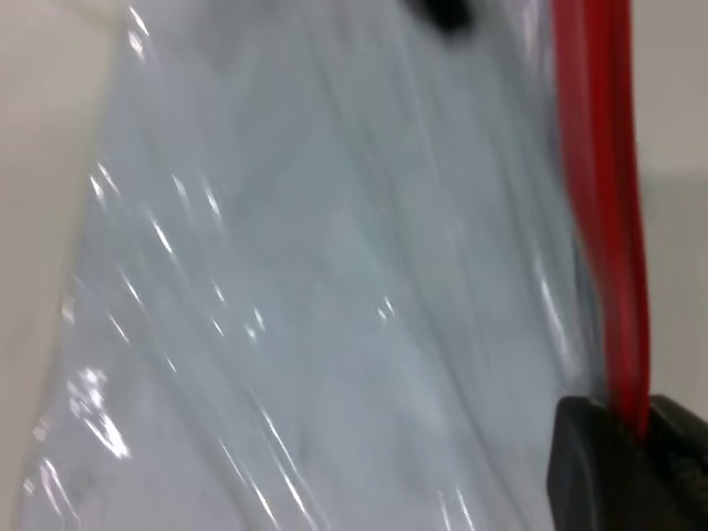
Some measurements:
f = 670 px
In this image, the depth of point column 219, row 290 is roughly 243 millimetres.
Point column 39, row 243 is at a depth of 259 millimetres.
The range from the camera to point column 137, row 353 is 252 millimetres.
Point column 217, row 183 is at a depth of 241 millimetres.
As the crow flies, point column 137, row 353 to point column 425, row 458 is 113 millimetres.
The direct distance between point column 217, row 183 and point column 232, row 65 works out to 41 millimetres.
